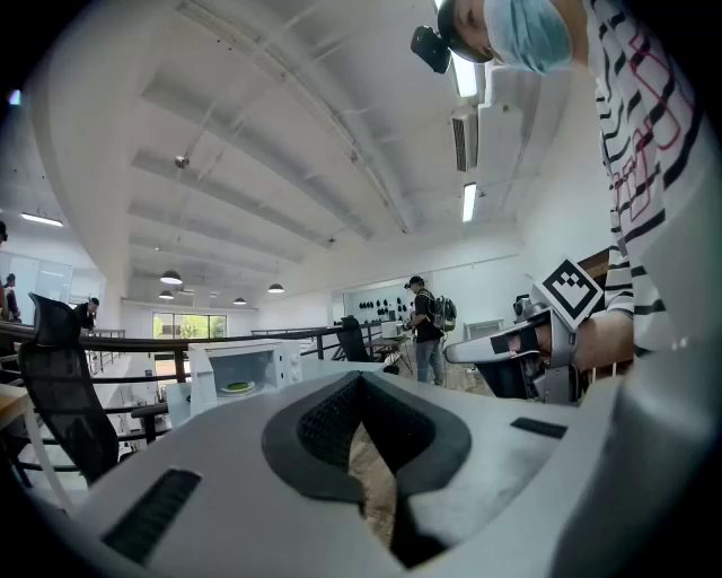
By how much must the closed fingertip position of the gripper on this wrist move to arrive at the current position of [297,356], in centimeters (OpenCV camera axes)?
(-30.2, 26.5, 63.5)

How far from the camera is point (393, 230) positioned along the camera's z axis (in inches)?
192.21

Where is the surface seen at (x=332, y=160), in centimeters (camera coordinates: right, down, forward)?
(-46.9, -217.2, 248.0)

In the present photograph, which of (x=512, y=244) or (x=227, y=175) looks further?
(x=512, y=244)

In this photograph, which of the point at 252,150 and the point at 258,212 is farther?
the point at 258,212

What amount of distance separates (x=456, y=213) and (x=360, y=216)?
2503 mm

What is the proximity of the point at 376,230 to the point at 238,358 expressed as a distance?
4.782 meters

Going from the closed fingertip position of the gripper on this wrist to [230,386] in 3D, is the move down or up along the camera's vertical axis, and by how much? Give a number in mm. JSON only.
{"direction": "down", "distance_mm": 374}

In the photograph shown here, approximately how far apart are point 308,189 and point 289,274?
3951mm

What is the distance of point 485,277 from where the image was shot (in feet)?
11.996

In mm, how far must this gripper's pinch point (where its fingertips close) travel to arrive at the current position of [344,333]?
2054

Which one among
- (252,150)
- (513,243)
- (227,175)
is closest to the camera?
(252,150)

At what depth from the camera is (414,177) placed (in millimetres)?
2813

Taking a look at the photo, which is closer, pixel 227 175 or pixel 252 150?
pixel 252 150

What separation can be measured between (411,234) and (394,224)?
1.996ft

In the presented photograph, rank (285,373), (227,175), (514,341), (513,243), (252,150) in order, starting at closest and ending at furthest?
(514,341) < (285,373) < (252,150) < (227,175) < (513,243)

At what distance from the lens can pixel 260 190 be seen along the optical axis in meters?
2.879

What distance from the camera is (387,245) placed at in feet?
16.505

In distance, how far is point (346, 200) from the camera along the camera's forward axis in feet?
11.587

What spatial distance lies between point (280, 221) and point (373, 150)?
2.758m

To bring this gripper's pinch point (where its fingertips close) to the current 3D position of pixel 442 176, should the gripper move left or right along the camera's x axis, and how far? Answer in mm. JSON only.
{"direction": "right", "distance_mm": 1564}

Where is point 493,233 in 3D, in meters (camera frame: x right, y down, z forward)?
(3.443, -1.434, 3.625)

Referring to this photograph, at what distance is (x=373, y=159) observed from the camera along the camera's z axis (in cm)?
237.6

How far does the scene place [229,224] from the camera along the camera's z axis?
3.501 meters

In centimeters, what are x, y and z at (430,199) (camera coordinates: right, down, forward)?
(157.8, -200.6, 340.7)

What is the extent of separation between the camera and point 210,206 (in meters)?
2.758

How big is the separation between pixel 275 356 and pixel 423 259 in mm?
4491
